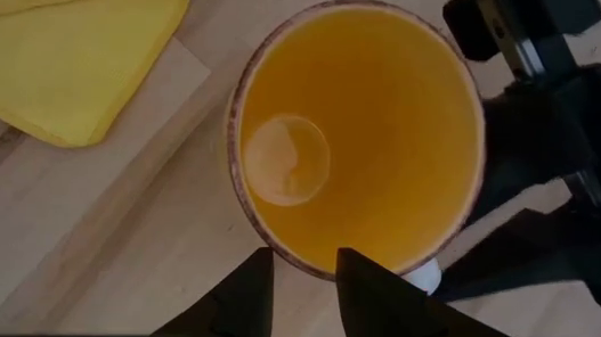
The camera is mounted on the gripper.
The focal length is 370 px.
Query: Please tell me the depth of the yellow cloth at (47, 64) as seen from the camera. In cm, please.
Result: 16.7
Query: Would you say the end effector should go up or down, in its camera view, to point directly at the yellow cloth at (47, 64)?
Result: up
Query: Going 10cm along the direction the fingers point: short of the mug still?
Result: no
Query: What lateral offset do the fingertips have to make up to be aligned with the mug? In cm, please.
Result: right by 2.3
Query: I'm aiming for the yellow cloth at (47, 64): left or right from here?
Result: left
